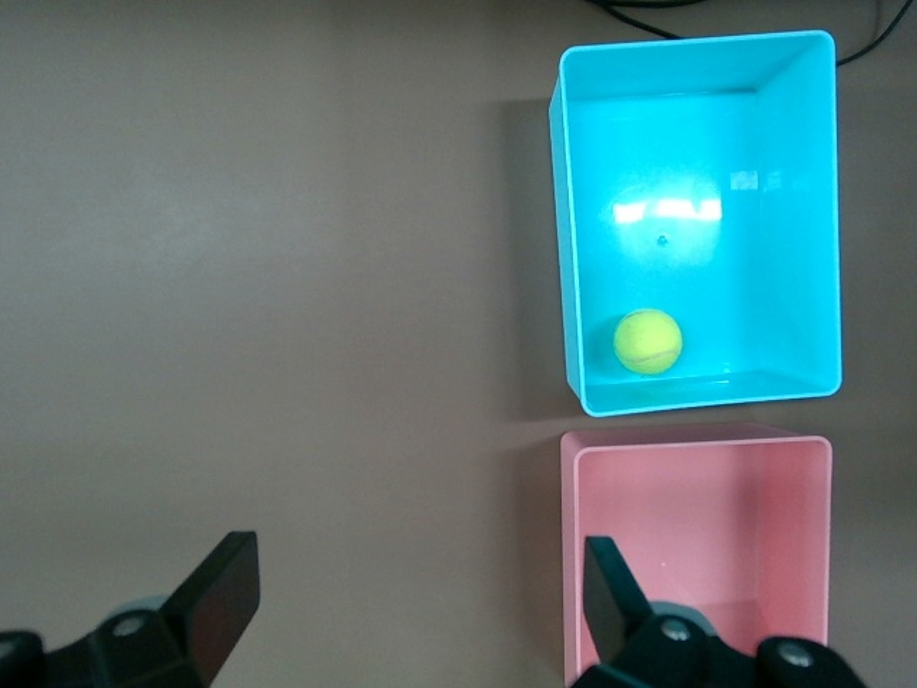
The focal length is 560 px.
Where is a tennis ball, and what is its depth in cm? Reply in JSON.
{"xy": [648, 336], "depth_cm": 53.9}
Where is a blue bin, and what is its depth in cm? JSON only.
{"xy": [695, 146], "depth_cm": 58.1}
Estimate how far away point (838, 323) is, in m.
0.50
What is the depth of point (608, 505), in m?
0.61
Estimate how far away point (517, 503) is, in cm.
60.2
